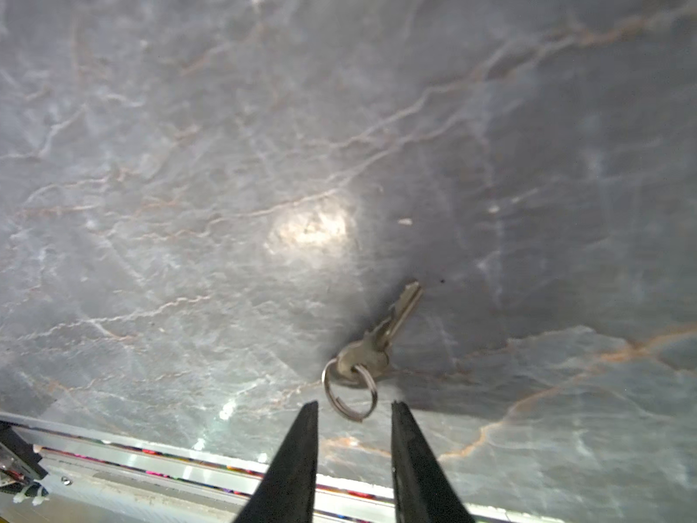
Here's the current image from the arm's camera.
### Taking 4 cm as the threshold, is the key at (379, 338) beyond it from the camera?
Yes.

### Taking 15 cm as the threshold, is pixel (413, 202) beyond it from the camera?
No.

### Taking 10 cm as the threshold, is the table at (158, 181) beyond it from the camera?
No.

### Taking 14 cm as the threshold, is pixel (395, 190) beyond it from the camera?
No.

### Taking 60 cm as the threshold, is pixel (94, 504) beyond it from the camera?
No.

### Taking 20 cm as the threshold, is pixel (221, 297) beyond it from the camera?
No.

